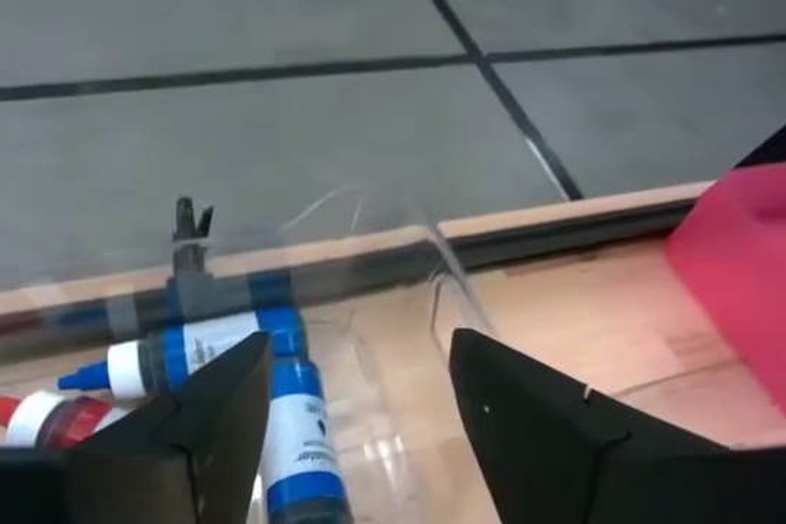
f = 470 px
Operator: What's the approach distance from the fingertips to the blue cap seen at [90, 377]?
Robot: Around 9.3cm forward.
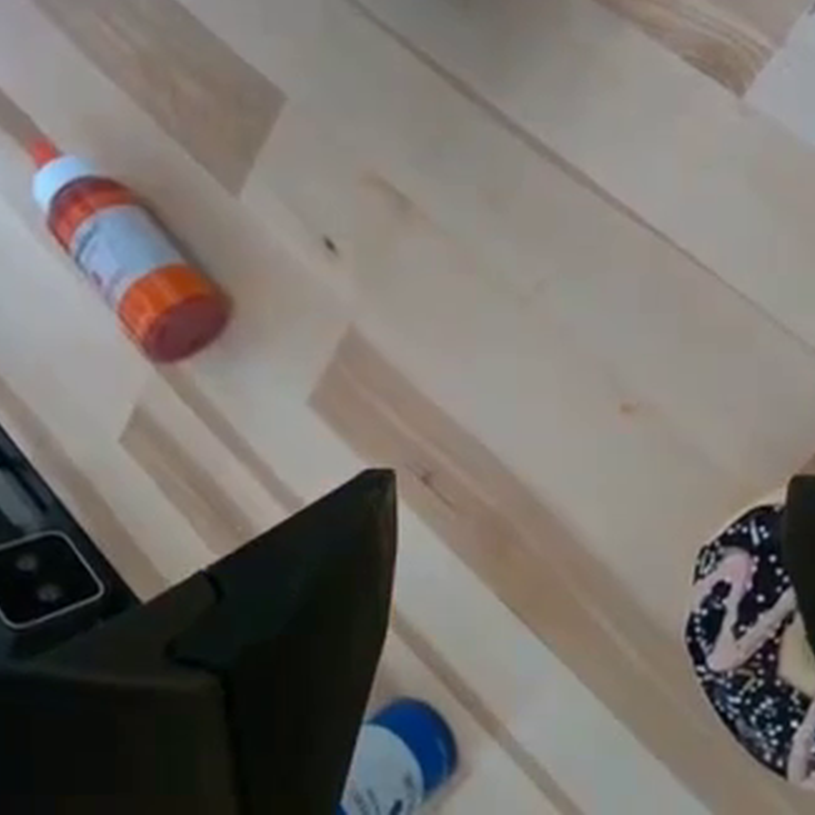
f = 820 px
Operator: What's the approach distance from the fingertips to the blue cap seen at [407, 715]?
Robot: Around 14.0cm forward.
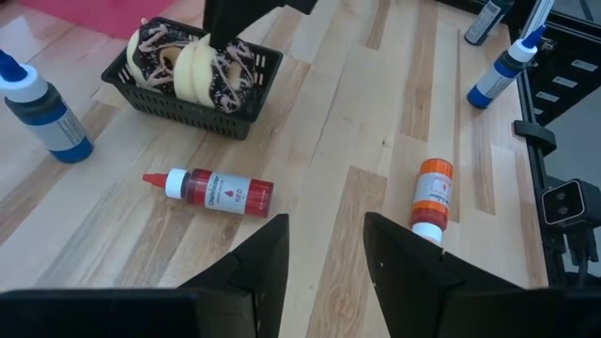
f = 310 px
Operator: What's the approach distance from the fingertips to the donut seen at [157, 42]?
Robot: Around 24.0cm forward.
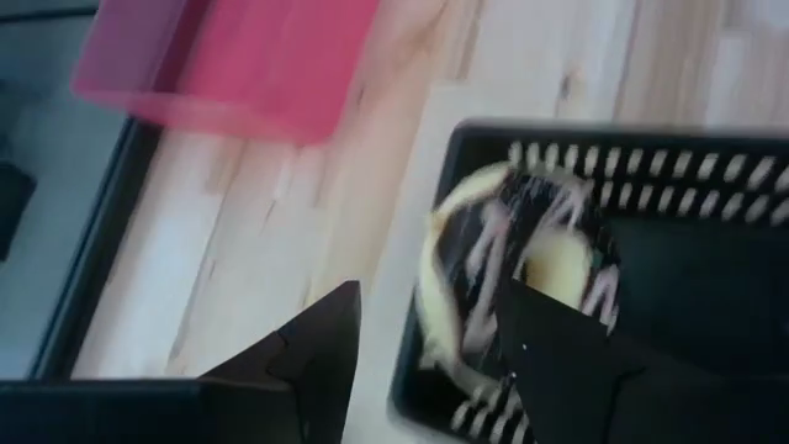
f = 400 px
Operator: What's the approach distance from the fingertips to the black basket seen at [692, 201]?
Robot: Around 4.5cm forward.
